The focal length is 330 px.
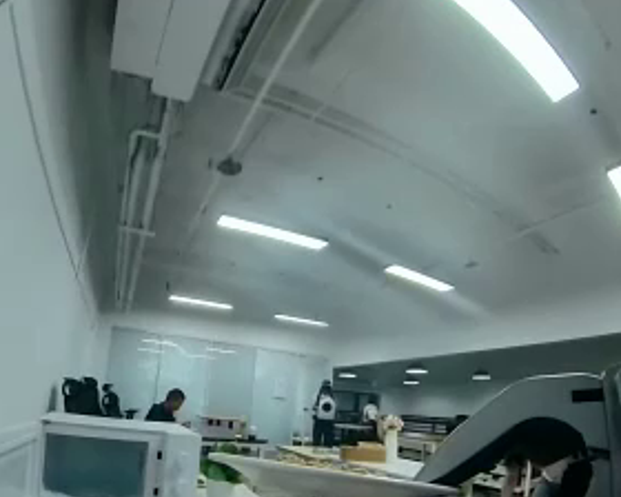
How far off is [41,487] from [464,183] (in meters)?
3.94

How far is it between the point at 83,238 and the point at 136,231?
0.53 meters

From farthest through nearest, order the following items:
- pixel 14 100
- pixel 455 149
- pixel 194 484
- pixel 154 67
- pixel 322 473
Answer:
pixel 455 149 → pixel 154 67 → pixel 14 100 → pixel 194 484 → pixel 322 473

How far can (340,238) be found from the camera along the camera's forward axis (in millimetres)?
5047

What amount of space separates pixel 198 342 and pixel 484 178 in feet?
14.50

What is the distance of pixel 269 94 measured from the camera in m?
2.48

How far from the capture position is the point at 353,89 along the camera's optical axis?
103.84 inches

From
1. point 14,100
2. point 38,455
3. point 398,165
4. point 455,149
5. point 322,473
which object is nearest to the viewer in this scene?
point 322,473

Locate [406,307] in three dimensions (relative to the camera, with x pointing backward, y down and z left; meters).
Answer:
(-6.595, 1.065, -1.877)

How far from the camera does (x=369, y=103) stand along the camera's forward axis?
2.75 metres

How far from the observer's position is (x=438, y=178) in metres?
3.38

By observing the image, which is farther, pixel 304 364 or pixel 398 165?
pixel 304 364

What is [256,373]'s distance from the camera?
17.003 ft

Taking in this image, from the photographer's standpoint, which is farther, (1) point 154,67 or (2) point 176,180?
(2) point 176,180

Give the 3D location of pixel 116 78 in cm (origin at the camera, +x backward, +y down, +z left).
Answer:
(-215.0, -130.0, 126.5)

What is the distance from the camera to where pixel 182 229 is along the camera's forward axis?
4.69 meters

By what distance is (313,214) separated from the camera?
449.9 cm

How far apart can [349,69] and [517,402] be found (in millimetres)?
2690

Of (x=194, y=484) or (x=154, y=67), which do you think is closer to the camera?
(x=194, y=484)

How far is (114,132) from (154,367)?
3523 mm

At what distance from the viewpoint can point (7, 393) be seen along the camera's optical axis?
1.01 m

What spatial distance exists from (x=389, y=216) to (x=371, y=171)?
90.8cm

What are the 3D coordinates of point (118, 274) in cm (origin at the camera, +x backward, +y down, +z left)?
(-394.6, 22.4, 247.4)
